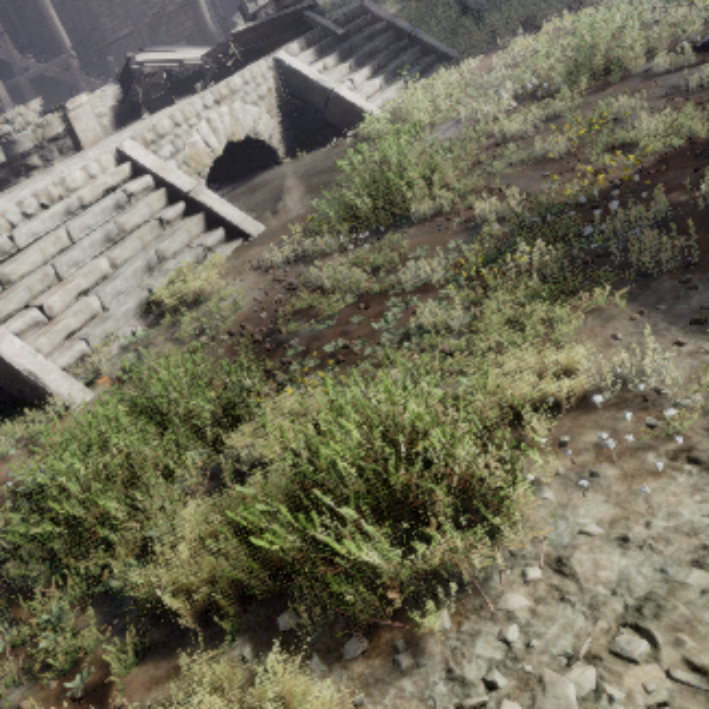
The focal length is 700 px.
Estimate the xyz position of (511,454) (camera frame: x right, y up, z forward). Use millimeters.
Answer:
(734, -504, 3577)

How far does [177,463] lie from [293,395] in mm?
913

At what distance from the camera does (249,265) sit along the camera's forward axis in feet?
26.9

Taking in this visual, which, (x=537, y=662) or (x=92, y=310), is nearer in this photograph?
(x=537, y=662)

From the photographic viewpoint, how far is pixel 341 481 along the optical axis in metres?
3.54

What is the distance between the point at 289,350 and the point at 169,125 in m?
5.89

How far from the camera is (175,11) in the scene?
2896 cm

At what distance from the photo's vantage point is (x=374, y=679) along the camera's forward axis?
2823 millimetres

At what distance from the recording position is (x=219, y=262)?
8.14 meters

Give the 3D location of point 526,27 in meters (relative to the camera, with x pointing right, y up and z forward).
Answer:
(3.21, 6.40, 15.22)

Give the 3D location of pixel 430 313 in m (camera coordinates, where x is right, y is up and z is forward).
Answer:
(0.53, 0.30, 5.59)

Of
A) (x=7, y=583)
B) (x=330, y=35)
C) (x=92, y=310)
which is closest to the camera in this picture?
(x=7, y=583)

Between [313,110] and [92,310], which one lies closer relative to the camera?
[92,310]

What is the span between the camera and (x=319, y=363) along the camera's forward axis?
5.56 metres

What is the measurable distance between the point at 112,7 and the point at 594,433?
103 feet

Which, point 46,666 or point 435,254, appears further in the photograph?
point 435,254

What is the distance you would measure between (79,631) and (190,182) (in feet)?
22.8

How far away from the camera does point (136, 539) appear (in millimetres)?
4018

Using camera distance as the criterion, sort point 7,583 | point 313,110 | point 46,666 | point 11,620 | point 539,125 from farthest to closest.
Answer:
point 313,110, point 539,125, point 7,583, point 11,620, point 46,666

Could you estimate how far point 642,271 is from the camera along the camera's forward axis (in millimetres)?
5105

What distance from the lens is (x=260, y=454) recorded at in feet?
14.8

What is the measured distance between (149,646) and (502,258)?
4030mm

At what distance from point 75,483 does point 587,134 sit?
6254 millimetres
